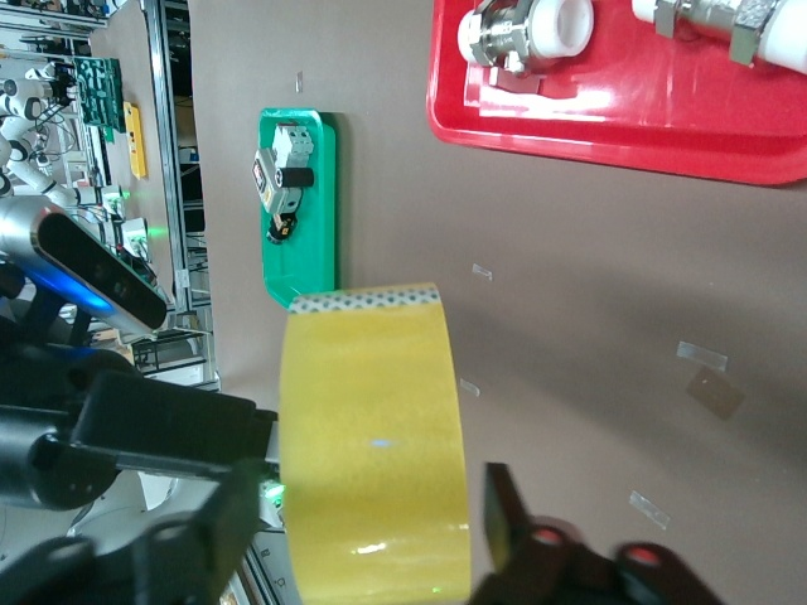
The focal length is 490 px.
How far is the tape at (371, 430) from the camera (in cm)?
14.5
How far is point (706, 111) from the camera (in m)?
0.291
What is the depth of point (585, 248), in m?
0.380
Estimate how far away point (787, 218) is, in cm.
27.0
